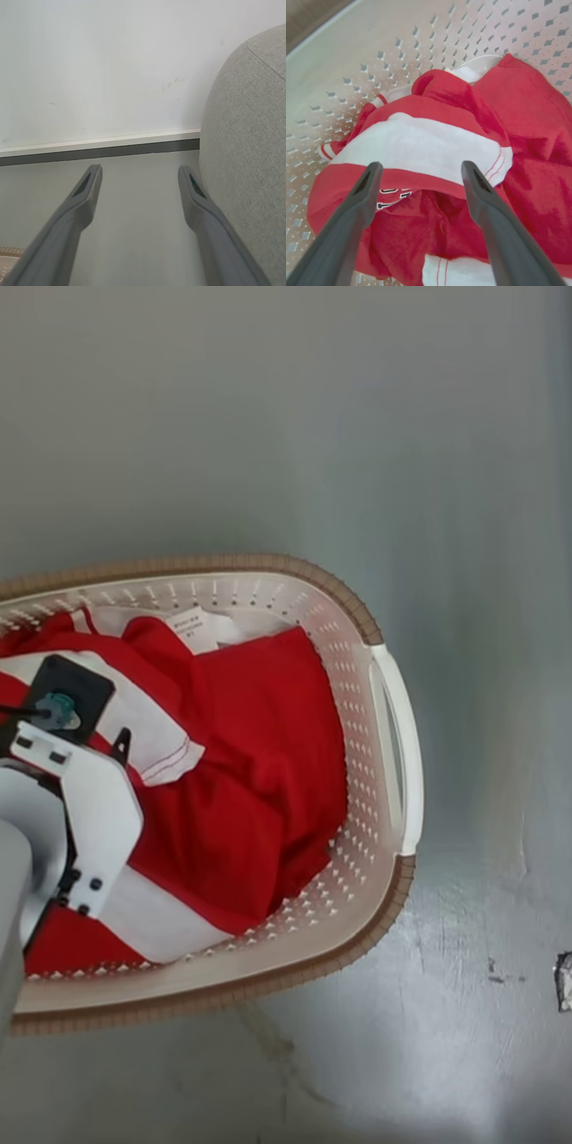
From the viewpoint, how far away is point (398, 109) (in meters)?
0.132

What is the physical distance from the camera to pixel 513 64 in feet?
0.648

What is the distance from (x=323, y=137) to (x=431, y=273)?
0.443ft

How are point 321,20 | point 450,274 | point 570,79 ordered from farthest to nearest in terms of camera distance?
point 570,79, point 450,274, point 321,20

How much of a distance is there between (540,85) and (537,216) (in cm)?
11.9

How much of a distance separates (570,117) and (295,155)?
0.237 meters

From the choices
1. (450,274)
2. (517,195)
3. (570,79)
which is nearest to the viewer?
(450,274)

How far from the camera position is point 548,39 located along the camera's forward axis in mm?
165

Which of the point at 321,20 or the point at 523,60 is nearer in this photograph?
the point at 321,20

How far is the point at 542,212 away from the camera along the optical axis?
0.143m

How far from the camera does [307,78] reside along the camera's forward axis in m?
0.098

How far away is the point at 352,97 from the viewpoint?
0.147 m

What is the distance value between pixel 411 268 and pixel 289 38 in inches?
6.30

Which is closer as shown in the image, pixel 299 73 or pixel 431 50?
pixel 299 73

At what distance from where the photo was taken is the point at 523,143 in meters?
0.160

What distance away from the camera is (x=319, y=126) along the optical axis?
5.63 inches

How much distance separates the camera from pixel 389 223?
0.156m

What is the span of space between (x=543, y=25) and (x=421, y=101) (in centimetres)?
11.6

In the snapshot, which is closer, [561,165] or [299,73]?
[299,73]

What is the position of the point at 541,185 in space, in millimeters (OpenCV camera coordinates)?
(84, 32, 147)

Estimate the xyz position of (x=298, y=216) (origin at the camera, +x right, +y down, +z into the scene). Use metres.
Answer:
(-0.106, 0.060, 0.146)

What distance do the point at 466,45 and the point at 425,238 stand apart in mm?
172

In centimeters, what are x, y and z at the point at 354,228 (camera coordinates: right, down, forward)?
(-2.8, 3.2, 6.9)
